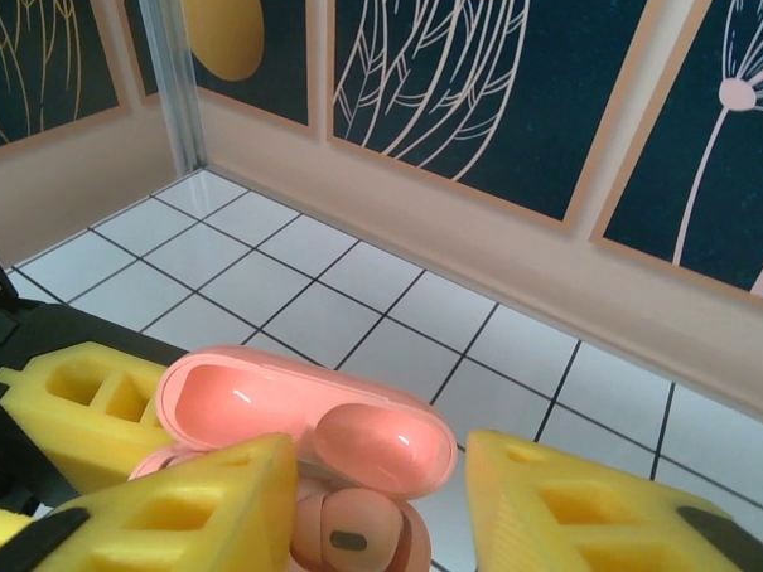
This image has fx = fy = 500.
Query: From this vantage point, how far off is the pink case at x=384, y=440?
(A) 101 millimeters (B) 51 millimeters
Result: (A) 101 millimeters
